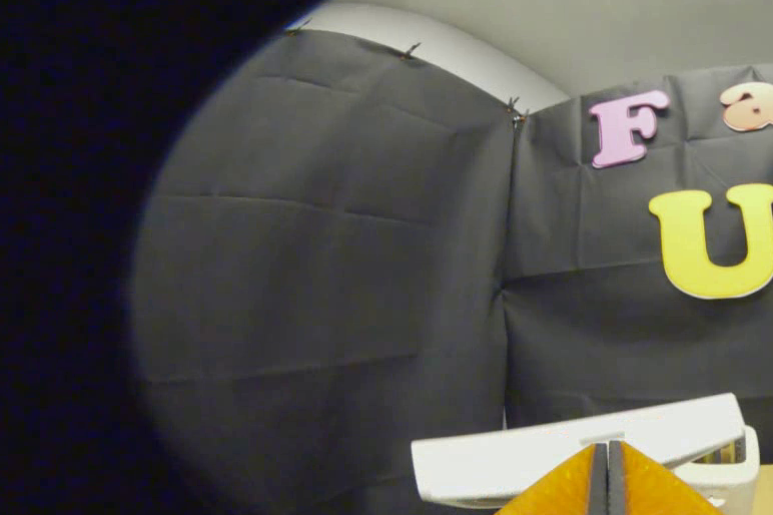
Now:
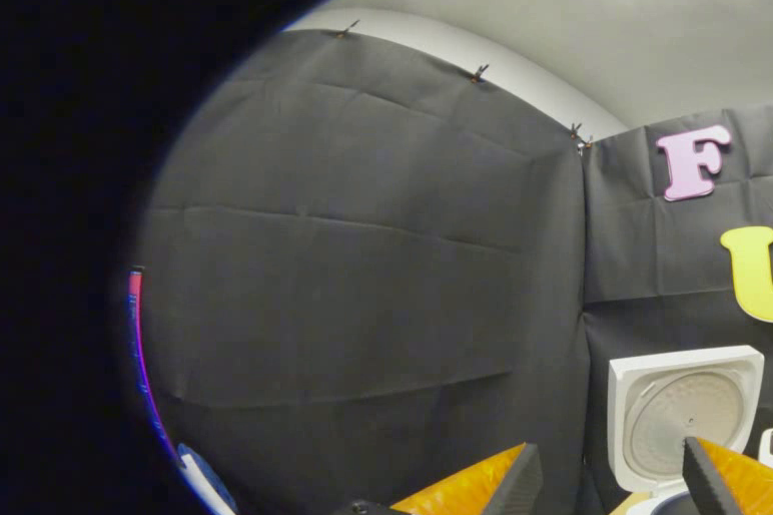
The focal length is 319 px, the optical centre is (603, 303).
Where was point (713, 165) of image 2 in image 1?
[647, 130]
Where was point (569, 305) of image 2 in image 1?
[485, 281]
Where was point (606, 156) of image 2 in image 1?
[538, 127]
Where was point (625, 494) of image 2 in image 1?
hidden
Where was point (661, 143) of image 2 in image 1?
[594, 110]
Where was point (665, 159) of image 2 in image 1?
[597, 126]
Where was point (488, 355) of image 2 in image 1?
[389, 334]
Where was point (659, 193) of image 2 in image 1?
[587, 161]
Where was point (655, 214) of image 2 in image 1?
[581, 182]
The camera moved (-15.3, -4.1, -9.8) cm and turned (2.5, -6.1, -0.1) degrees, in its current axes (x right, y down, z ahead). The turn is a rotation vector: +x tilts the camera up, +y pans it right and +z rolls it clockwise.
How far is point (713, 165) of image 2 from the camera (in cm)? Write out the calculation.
Same point in image 1: (647, 130)
Lens distortion: too large to triangulate
Estimated depth ≈ 99.9 cm
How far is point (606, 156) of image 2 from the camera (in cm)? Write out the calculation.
Same point in image 1: (538, 127)
Lens distortion: too large to triangulate
Estimated depth ≈ 128.6 cm
